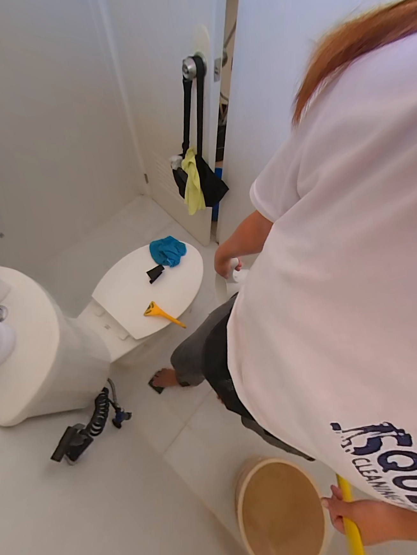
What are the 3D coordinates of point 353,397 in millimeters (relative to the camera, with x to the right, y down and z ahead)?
(109, 91, 176)

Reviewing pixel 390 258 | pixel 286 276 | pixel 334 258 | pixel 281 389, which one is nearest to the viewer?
pixel 390 258

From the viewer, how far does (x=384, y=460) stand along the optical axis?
0.164 meters

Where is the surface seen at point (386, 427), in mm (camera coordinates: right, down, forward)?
(124, 105, 163)

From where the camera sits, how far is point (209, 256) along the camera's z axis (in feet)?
4.603

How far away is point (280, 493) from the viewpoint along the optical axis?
92.7 cm

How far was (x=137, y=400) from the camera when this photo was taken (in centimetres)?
107.4

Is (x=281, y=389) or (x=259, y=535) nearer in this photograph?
(x=281, y=389)

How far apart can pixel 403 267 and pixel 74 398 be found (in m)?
0.813

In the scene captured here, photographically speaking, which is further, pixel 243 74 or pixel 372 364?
pixel 243 74

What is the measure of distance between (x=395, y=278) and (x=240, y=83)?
97.2 centimetres

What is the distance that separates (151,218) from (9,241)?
76.0 centimetres

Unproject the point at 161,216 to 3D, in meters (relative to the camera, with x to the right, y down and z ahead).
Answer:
(-0.317, -0.409, 1.575)

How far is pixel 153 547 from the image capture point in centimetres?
72.5

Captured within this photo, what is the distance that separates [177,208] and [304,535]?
5.341 feet

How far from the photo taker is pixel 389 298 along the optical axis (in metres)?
0.151

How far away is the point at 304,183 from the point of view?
197 mm

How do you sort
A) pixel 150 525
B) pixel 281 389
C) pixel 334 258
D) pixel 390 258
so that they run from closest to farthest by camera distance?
pixel 390 258, pixel 334 258, pixel 281 389, pixel 150 525

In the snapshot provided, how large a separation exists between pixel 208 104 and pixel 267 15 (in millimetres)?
272

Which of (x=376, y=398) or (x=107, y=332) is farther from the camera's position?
(x=107, y=332)

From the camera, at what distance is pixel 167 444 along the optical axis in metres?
1.001

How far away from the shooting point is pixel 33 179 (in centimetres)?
106.9

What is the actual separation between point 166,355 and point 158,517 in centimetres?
58.1
